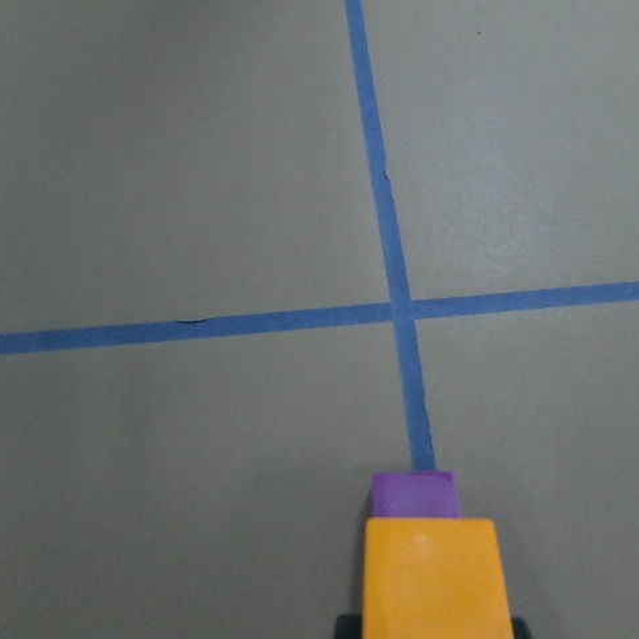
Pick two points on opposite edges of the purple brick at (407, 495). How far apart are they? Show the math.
Actual size ~ 3.2 cm
Endpoints: (372, 495), (458, 495)
Apparent size = 458 - 372 = 86 px
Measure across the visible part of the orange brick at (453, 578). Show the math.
Actual size ~ 4.0 cm
Endpoints: (364, 578), (503, 578)
Apparent size = 503 - 364 = 139 px
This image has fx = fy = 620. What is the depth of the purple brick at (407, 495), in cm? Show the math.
Depth = focal length * actual size / apparent size = 620 * 3.2 / 86 = 23.1 cm
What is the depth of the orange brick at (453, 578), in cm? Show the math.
Depth = focal length * actual size / apparent size = 620 * 4.0 / 139 = 17.8 cm
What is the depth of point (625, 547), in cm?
24.3
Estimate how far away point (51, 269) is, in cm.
29.4
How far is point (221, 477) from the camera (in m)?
0.252
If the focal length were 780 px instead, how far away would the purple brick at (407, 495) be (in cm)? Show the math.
Depth = focal length * actual size / apparent size = 780 * 3.2 / 86 = 29.0 cm
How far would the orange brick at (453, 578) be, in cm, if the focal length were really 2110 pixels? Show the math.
Depth = focal length * actual size / apparent size = 2110 * 4.0 / 139 = 60.7 cm
